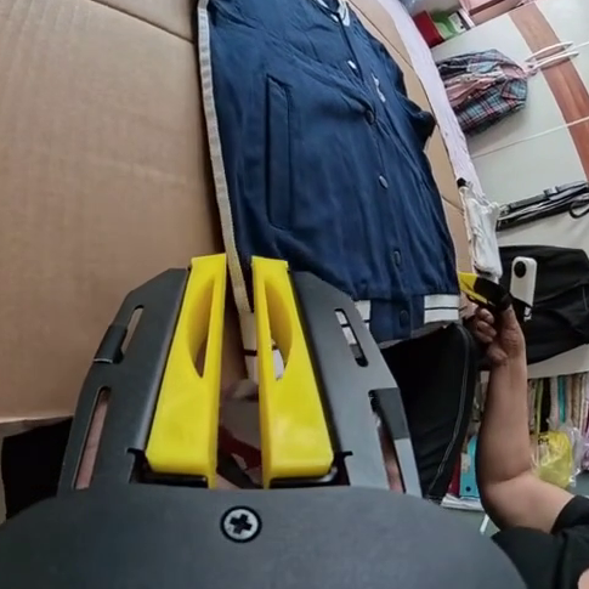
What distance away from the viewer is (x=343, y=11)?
69.0 centimetres

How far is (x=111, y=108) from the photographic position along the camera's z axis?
7.98 inches

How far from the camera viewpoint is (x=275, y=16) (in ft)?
1.359

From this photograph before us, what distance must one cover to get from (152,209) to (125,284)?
0.198ft

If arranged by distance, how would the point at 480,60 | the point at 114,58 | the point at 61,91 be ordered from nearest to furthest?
the point at 61,91
the point at 114,58
the point at 480,60

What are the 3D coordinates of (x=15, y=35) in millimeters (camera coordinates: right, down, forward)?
(-188, -180, 139)

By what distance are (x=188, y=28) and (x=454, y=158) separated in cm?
159.3

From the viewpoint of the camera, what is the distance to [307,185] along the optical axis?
371 mm

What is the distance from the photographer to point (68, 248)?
0.175 metres

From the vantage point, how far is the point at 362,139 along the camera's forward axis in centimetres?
53.6

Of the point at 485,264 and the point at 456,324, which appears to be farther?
the point at 485,264

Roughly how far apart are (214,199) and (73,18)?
19.9 cm

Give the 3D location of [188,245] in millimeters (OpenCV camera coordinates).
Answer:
(-80, -37, 248)

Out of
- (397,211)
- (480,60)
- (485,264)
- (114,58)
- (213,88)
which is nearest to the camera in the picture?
(114,58)

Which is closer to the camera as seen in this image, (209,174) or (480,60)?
(209,174)

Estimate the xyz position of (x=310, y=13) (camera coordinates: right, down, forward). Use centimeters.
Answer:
(5.4, -52.8, 52.0)

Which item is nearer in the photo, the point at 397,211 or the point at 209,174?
the point at 209,174

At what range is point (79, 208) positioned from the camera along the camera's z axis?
0.182 metres

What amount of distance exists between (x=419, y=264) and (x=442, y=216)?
25.1 cm

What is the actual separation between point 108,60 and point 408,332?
0.551 m

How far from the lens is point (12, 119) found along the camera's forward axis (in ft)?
0.475

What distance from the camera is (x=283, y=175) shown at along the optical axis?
1.116 feet

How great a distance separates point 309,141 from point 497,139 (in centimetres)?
301.7
